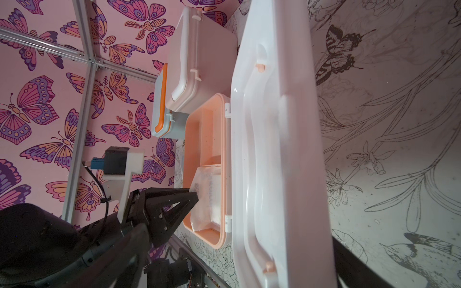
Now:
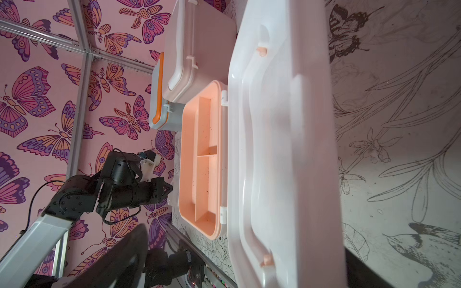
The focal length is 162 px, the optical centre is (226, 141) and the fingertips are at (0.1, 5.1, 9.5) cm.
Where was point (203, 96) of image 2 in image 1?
[206, 107]
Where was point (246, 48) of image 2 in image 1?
[246, 64]
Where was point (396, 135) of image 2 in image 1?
[390, 149]
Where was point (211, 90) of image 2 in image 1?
[214, 102]
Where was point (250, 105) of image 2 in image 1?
[251, 117]
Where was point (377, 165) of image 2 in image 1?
[373, 176]
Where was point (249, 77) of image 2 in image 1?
[249, 91]
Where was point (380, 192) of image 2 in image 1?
[376, 203]
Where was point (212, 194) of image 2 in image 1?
[216, 203]
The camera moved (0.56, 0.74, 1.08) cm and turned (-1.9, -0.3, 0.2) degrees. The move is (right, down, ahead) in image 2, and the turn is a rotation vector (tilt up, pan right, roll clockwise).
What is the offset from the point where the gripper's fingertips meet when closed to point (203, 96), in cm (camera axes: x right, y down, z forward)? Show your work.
Match in image 1: (206, 107)
Lens distortion: small
With the camera's turn undone = (206, 107) rotated by (1.9, 0.3, -0.2) degrees = (207, 101)
Shift in y = 101 - 96 = 5 px, too small to triangulate
Estimated depth ~ 29.9 cm
Right of the camera ~ -4.3 cm
Down from the camera ~ -7.7 cm
From the fingertips = (right, down, depth) - fingertips = (-4.3, -7.7, 29.9) - (0.1, 5.1, 9.5) = (-4.4, -12.8, 20.4) cm
Would the fingertips close on that exact spot? no
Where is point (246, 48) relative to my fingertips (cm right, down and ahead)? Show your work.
Match in image 1: (246, 64)
Lens distortion: small
With the camera's turn undone = (246, 64) rotated by (1.9, 0.3, -0.2) degrees = (247, 57)
Shift in y = 57 - 48 = 9 px, too small to triangulate
Estimated depth ~ 17.4 cm
Right of the camera ~ 2.2 cm
Down from the camera ~ -9.3 cm
From the fingertips = (right, down, depth) - fingertips = (2.2, -9.3, 17.4) - (0.1, 5.1, 9.5) = (2.1, -14.4, 7.9) cm
Would the fingertips close on that exact spot? no
